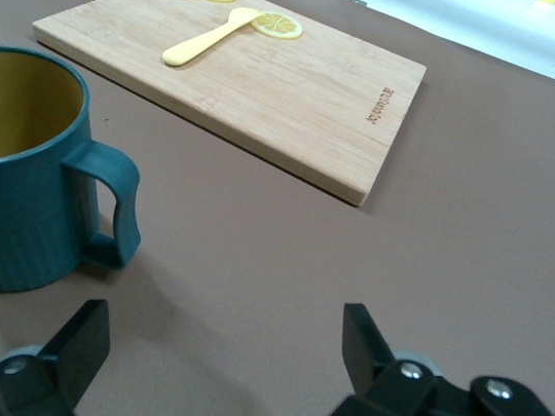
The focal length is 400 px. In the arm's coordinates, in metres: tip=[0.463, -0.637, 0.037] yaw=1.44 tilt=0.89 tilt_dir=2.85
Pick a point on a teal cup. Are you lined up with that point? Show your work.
Teal cup: pixel (12, 163)
Spot straight below the gripper: (214, 365)
Error right in the image ≈ -0.086 m
Error up in the image ≈ 0.033 m
Image right, in the arm's axes = (cos(yaw), sin(yaw)) = (cos(1.44), sin(1.44)) = (0.130, 0.991)
Image up, in the arm's axes = (-sin(yaw), cos(yaw)) = (-0.991, 0.130)
Move = error right × image right + error up × image up = -0.086 × (0.130, 0.991) + 0.033 × (-0.991, 0.130) = (-0.044, -0.081) m
New position = tip + move = (0.463, -0.637) + (-0.044, -0.081) = (0.419, -0.718) m
Distance to move = √((-0.044)² + (-0.081)²) = 0.092 m
Lined up (within 0.02 m)? 0.092 ≥ 0.02, so no
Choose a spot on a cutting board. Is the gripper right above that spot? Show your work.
Cutting board: pixel (316, 103)
Spot straight below the gripper: (214, 365)
Error right in the image ≈ 0.075 m
Error up in the image ≈ 0.219 m
Image right, in the arm's axes = (cos(yaw), sin(yaw)) = (cos(1.44), sin(1.44)) = (0.130, 0.991)
Image up, in the arm's axes = (-sin(yaw), cos(yaw)) = (-0.991, 0.130)
Move = error right × image right + error up × image up = 0.075 × (0.130, 0.991) + 0.219 × (-0.991, 0.130) = (-0.207, 0.103) m
New position = tip + move = (0.463, -0.637) + (-0.207, 0.103) = (0.256, -0.534) m
Distance to move = √((-0.207)² + 0.103²) = 0.231 m
Lined up (within 0.02 m)? 0.231 ≥ 0.02, so no
